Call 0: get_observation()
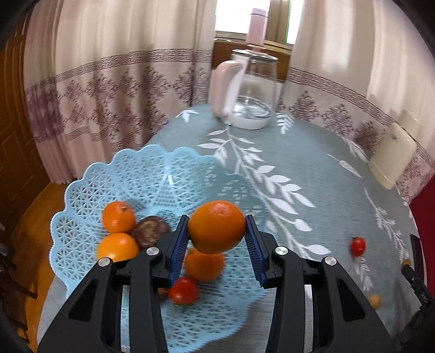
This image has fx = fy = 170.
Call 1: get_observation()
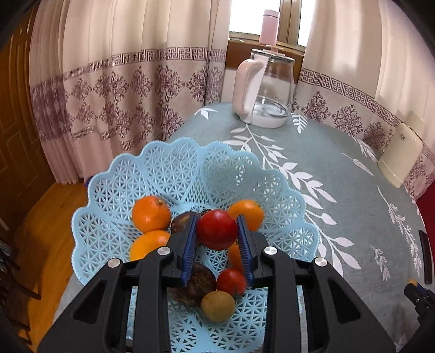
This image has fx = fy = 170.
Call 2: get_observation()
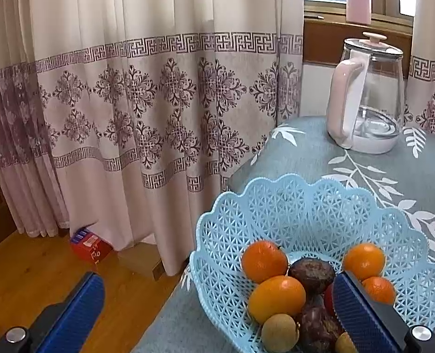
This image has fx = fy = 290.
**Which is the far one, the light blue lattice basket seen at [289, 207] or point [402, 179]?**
point [402, 179]

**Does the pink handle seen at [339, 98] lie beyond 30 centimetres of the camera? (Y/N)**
Y

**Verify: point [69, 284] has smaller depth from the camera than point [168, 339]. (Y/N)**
N

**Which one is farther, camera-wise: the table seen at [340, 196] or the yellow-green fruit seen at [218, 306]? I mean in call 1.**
table

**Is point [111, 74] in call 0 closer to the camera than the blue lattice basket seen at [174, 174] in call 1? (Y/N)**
N

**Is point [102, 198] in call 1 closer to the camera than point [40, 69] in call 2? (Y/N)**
Y

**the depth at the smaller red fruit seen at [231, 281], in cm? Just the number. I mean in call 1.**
11.2

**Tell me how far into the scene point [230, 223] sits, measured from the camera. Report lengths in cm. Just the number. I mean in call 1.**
11.1

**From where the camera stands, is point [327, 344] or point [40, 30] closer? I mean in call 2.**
point [327, 344]

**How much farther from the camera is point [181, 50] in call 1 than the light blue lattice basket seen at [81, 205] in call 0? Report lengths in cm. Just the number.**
30.9

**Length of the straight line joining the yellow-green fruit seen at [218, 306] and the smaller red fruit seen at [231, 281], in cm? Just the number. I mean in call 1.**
2.6

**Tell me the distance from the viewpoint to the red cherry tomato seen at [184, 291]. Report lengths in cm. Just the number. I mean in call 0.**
11.2

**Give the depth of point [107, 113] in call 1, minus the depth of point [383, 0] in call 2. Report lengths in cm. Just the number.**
12.2

